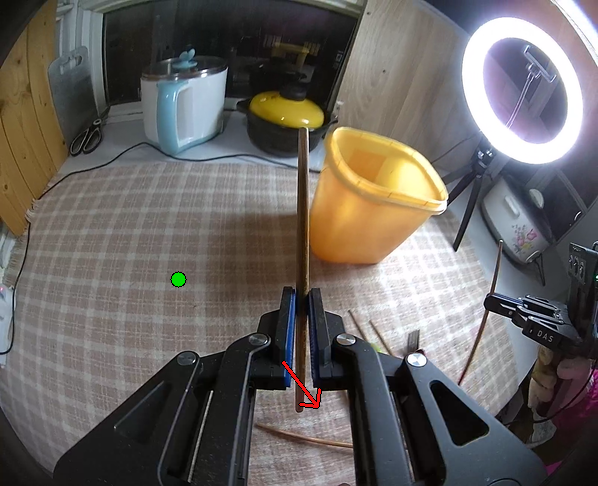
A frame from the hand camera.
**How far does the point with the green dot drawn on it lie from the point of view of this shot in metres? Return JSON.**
{"answer_m": 0.234}

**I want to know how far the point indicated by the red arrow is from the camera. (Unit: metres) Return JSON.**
{"answer_m": 0.189}

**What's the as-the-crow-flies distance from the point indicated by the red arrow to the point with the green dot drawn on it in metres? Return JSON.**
{"answer_m": 0.206}

